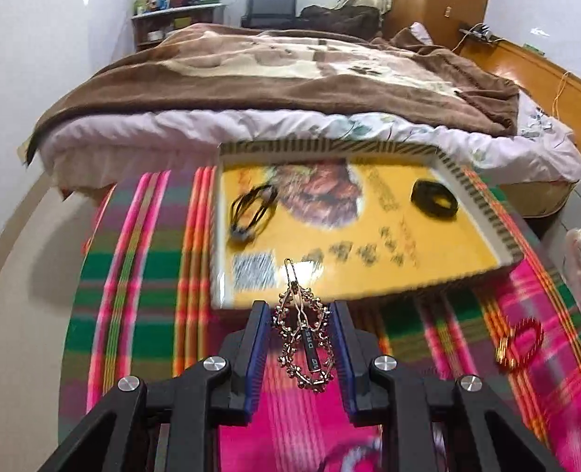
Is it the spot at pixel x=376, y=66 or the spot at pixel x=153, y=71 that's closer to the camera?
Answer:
The spot at pixel x=153, y=71.
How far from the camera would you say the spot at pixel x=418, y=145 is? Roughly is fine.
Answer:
388 mm.
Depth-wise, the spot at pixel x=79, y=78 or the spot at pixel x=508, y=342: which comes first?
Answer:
The spot at pixel x=508, y=342.
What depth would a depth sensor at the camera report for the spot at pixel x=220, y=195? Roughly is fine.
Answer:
307 mm.
